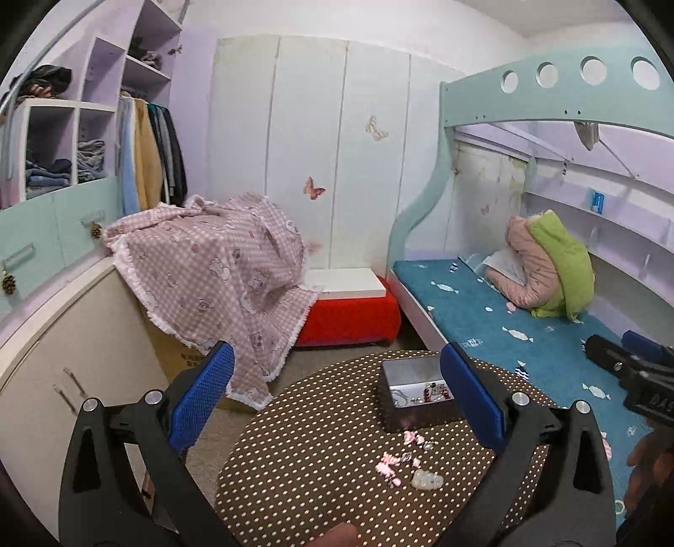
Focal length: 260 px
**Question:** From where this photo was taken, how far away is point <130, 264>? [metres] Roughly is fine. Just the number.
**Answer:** 0.68

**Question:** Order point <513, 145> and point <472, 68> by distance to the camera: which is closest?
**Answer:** point <472, 68>

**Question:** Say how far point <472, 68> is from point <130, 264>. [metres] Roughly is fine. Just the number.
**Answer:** 2.21

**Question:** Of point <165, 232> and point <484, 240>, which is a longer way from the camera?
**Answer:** point <484, 240>

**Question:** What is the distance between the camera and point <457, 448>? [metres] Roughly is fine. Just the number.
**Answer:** 0.27

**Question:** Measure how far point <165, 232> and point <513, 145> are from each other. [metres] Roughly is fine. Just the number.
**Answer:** 2.15

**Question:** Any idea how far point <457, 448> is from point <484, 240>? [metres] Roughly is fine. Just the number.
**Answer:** 1.78

